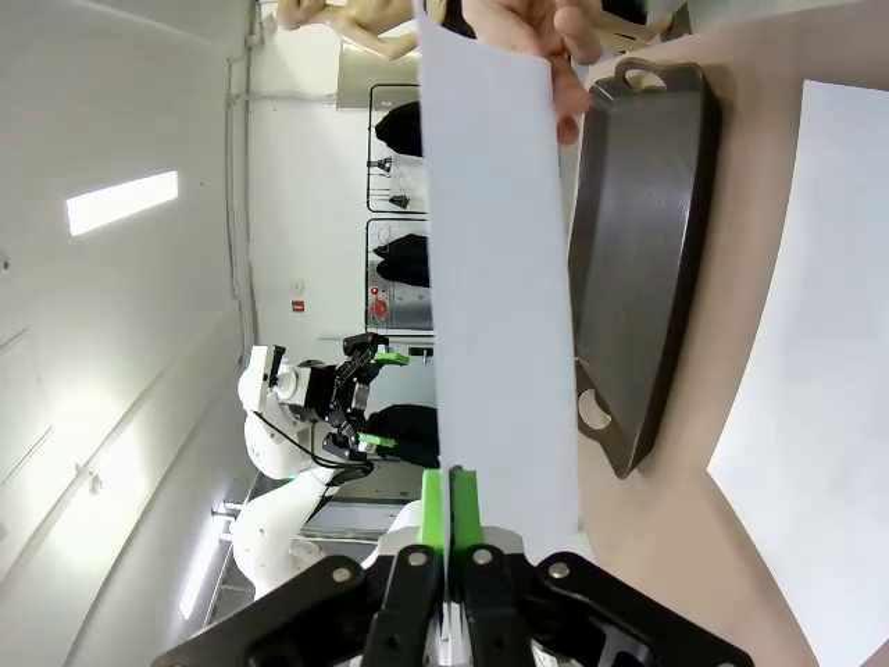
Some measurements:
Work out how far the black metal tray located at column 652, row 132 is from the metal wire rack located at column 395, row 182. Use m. 3.581 meters or so.
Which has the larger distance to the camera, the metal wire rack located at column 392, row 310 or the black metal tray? The metal wire rack is more distant.
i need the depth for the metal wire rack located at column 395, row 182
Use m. About 3.803 meters.
